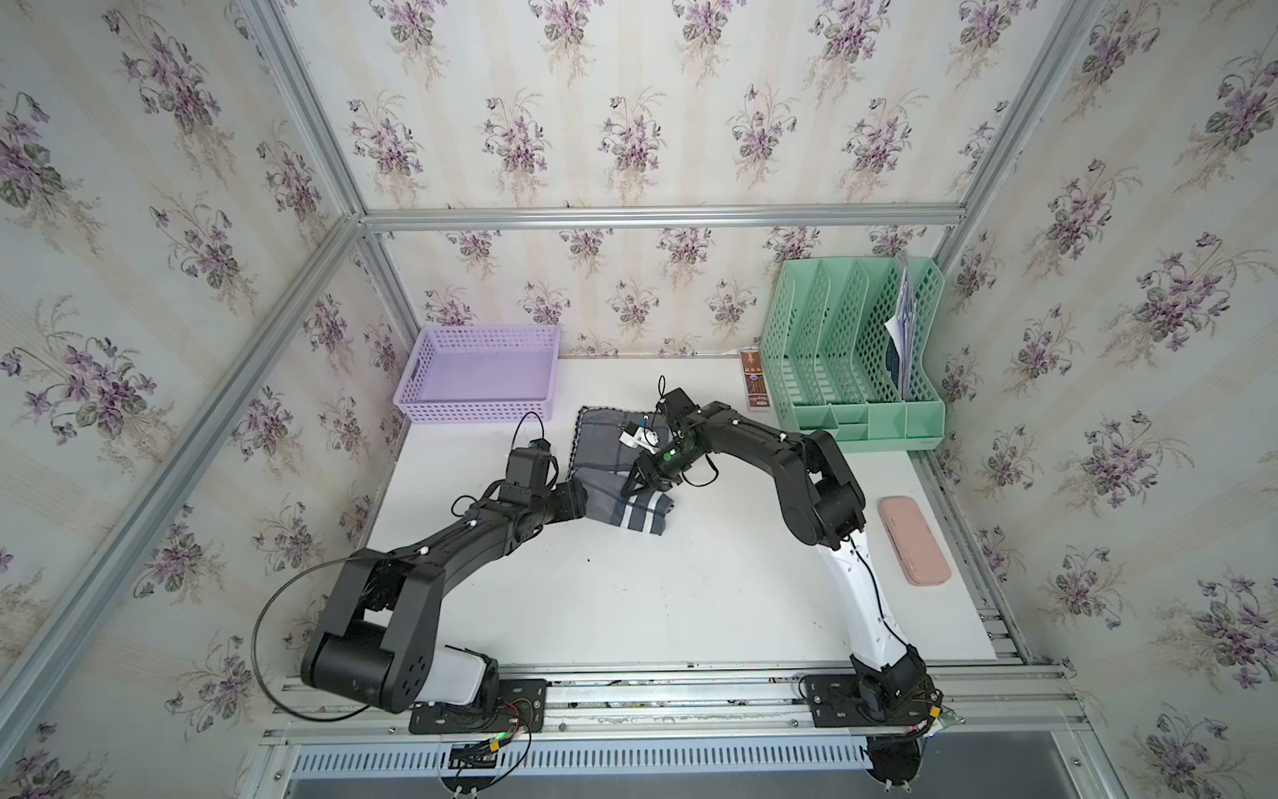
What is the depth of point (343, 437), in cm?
94.5
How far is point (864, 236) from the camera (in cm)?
103.7
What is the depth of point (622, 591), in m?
0.864
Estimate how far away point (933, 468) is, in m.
1.090
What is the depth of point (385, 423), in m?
1.092
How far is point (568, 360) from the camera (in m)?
1.252
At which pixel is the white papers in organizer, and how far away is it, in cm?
(900, 327), 93.1 cm
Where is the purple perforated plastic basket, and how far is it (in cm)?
(449, 369), 122.3 cm
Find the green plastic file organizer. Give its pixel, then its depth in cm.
(851, 347), 109.7 cm
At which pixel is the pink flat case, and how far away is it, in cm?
(924, 563), 87.4 cm
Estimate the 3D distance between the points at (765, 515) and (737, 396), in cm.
30.3
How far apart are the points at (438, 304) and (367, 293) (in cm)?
14.8
